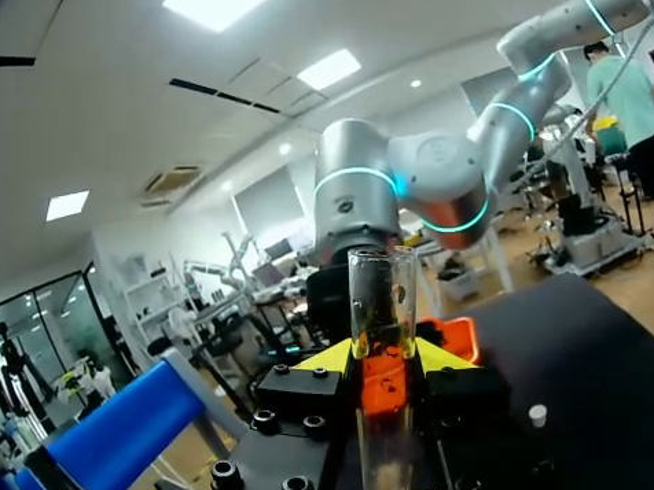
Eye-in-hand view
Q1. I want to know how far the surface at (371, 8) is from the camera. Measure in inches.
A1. 72.9 inches.

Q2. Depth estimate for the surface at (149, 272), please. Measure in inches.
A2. 161.5 inches.

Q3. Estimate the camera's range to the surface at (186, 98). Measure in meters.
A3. 2.181 meters.

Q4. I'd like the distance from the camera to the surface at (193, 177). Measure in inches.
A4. 162.8 inches.

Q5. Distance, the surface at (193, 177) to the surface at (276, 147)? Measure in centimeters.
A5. 141.6 centimeters.

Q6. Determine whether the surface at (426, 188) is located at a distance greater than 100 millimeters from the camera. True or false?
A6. True.

